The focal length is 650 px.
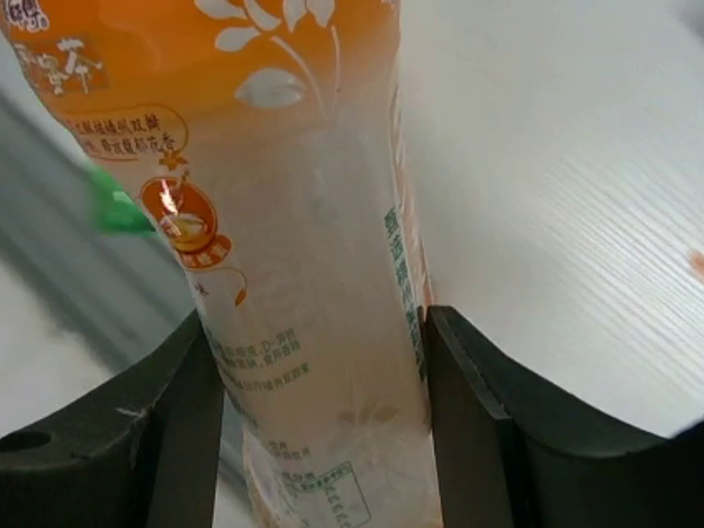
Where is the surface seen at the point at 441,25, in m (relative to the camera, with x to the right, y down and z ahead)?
(0.046, -0.124, 0.330)

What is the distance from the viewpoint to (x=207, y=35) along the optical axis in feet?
0.261

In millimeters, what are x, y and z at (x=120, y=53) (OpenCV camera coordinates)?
(-30, -27, 80)

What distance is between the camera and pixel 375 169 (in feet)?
0.334

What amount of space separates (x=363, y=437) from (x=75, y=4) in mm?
86

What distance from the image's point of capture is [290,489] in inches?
4.99

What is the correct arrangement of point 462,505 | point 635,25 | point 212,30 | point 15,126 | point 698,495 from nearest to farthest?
point 698,495 < point 212,30 < point 462,505 < point 635,25 < point 15,126

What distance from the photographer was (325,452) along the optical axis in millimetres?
121

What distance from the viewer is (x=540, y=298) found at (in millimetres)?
320

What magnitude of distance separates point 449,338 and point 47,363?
1.137 feet

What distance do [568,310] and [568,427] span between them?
0.250 m

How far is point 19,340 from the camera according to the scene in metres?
0.403

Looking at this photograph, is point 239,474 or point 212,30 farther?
point 239,474

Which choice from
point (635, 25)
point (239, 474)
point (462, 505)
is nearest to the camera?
point (462, 505)

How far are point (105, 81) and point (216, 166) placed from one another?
0.060 ft

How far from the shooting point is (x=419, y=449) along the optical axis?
0.132 metres

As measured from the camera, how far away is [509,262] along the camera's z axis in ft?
1.061

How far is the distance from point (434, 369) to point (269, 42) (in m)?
0.072

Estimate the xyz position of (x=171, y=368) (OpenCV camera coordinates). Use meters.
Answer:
(-0.029, 0.016, 0.104)

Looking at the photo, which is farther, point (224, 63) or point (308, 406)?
point (308, 406)

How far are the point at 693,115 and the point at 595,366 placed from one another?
0.126 m

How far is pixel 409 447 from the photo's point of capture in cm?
13.0

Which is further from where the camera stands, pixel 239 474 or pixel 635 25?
pixel 239 474
